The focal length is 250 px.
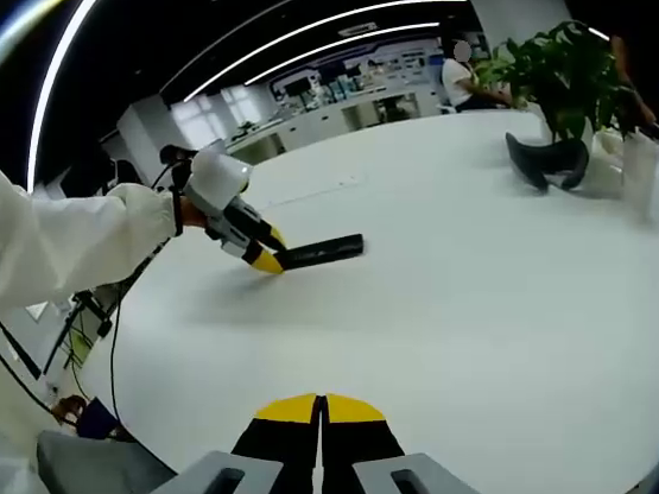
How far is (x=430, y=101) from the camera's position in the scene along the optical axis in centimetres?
203.0

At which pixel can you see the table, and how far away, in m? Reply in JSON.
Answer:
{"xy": [494, 325], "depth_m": 0.191}

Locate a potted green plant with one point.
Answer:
(553, 69)

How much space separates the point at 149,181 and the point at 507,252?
4318 millimetres

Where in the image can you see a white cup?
(637, 164)

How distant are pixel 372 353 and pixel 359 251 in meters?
0.15

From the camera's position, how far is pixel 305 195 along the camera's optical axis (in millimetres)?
585

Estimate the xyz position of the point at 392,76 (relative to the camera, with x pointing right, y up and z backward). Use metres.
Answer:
(0.774, 2.087, -2.462)

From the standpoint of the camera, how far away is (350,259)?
34.1 cm

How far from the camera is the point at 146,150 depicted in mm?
2826

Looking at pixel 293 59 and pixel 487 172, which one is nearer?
pixel 487 172

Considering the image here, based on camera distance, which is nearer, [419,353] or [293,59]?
[419,353]

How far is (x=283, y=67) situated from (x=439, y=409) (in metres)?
5.37

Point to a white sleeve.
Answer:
(43,253)

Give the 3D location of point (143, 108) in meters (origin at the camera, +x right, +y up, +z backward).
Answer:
(-2.739, 2.209, -2.572)

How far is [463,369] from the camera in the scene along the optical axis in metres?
0.17

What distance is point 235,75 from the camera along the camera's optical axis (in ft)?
12.37

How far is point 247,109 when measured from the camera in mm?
4250

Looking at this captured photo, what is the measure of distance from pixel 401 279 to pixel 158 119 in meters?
4.25

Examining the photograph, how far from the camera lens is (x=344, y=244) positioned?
1.157 feet

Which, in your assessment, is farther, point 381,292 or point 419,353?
point 381,292
